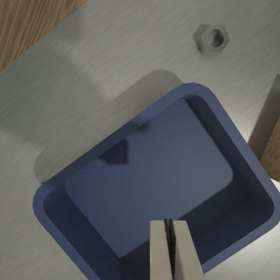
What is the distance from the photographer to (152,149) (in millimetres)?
168

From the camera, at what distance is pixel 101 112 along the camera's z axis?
0.169m

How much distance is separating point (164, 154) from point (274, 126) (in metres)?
0.096

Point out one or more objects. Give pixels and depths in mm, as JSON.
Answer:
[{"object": "nut", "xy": [220, 36], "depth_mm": 153}, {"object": "tray", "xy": [159, 184], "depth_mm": 171}]

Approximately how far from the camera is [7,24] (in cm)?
16.6

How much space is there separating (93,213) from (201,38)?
0.165 metres

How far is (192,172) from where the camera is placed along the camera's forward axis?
0.555 feet

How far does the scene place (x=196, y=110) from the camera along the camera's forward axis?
0.534 ft

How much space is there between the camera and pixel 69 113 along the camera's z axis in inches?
6.71

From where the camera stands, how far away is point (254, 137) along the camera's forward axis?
0.166 meters

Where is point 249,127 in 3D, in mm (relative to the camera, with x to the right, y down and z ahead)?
(92, -10, 166)

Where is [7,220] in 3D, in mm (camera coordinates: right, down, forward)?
(-115, 70, 184)

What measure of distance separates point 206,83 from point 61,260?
0.656 ft

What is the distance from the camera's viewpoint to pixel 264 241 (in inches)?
6.98

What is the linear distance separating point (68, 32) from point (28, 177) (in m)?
0.124
